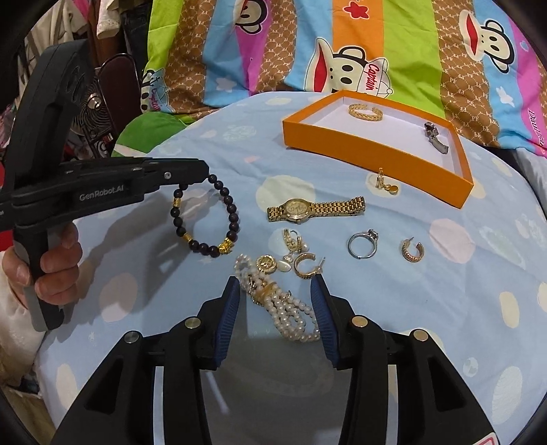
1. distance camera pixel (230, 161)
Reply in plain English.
The camera is 9.0 inches from pixel (230, 161).
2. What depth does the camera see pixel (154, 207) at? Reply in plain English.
It's 7.8 inches away.
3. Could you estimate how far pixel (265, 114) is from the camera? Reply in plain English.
I'd estimate 12.6 inches.
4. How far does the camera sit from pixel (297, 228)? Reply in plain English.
Roughly 6.1 inches.
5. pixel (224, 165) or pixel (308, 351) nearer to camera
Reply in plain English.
Going with pixel (308, 351).
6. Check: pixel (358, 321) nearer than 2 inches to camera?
nope
